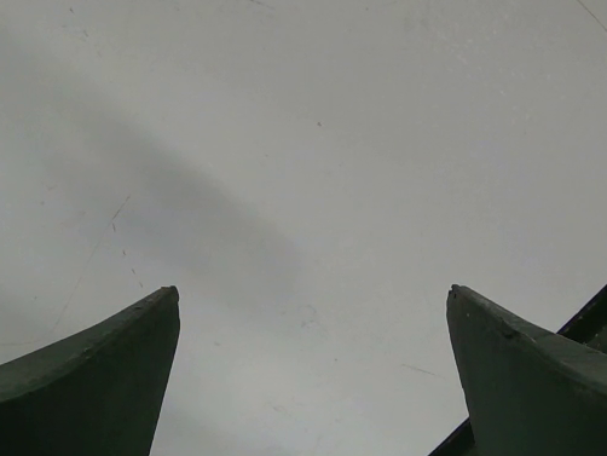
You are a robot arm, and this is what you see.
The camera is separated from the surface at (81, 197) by 33.6 cm.
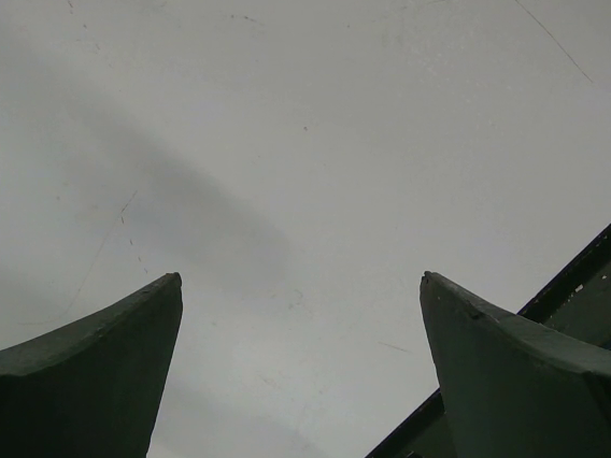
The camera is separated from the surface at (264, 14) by 28.9 cm.
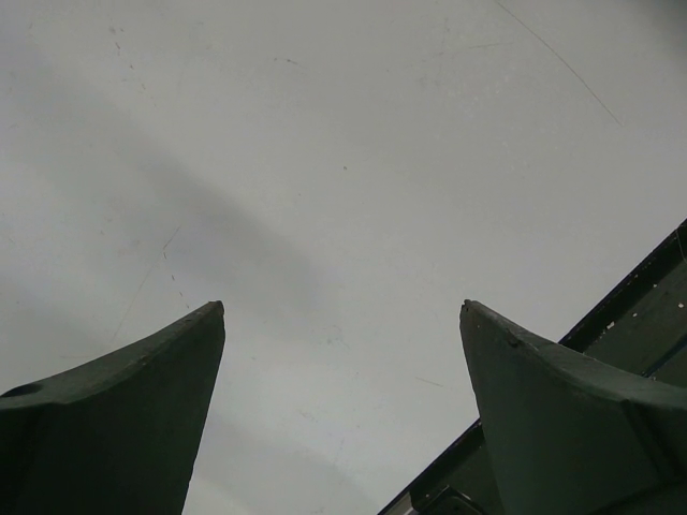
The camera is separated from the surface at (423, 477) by 39.9 cm.
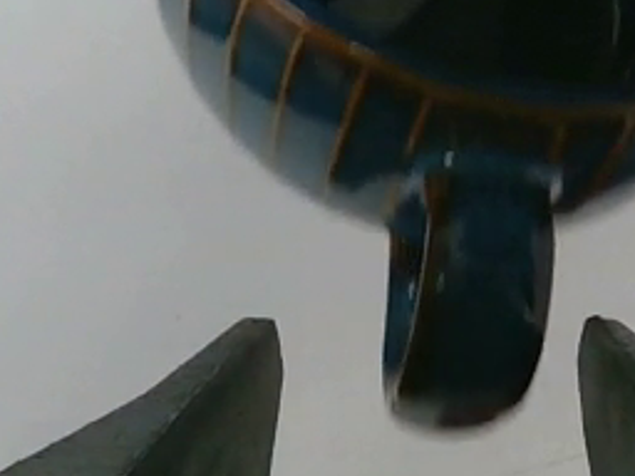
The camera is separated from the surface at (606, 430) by 11.6 cm.
